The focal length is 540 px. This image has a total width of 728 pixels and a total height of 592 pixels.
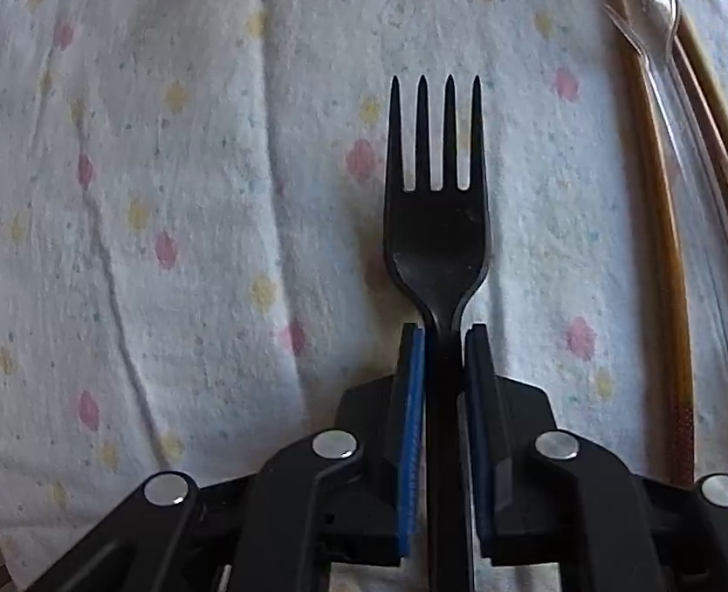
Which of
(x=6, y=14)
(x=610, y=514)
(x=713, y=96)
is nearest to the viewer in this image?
(x=610, y=514)

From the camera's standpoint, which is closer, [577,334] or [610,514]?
[610,514]

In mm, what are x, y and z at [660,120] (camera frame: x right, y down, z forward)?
(84, -48, 131)

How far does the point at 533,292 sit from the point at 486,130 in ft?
0.146

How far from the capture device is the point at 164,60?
0.141m

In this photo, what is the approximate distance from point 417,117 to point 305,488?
0.092 meters

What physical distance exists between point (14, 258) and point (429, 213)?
13.1 cm

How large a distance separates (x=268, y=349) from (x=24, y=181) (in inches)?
3.85

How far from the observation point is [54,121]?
0.145 m

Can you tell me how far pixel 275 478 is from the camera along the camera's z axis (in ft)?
0.253

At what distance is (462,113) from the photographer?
13.4 centimetres

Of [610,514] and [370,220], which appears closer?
[610,514]

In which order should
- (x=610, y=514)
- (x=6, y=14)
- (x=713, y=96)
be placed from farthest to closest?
1. (x=6, y=14)
2. (x=713, y=96)
3. (x=610, y=514)

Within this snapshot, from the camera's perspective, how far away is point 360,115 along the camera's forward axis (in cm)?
13.7

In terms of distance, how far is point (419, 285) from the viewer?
4.96 inches

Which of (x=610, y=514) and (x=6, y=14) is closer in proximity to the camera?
(x=610, y=514)

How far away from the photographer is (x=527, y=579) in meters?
0.136

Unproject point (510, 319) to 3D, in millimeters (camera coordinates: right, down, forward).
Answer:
(37, 6, 135)

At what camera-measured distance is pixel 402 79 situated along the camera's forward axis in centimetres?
13.6

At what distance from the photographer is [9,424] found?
148 millimetres

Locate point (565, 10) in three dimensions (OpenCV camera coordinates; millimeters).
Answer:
(57, -82, 132)

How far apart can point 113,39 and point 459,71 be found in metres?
0.109

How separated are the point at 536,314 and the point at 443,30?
3.23 inches
